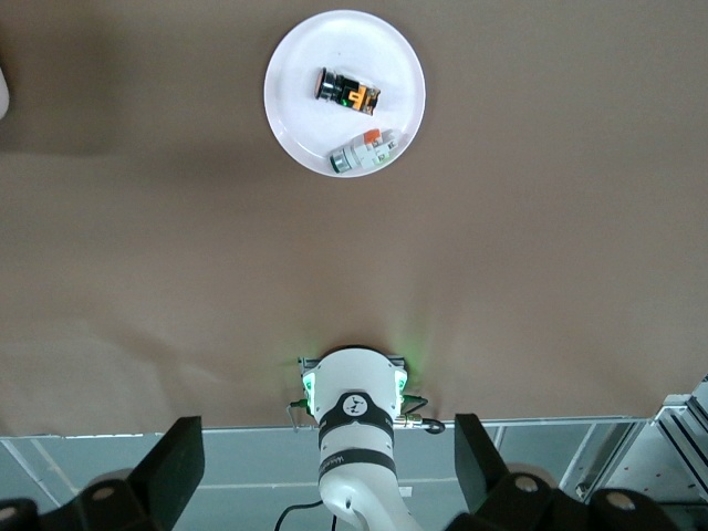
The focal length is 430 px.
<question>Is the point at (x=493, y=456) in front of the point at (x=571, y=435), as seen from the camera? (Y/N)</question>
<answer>Y.</answer>
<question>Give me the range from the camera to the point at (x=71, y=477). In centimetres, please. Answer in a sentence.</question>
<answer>I'd estimate 103.9 centimetres.</answer>
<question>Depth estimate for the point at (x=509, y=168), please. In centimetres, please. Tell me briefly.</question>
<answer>Depth: 55.5 centimetres.</answer>
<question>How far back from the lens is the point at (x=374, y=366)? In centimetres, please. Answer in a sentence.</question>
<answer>It's 72.4 centimetres away.</answer>
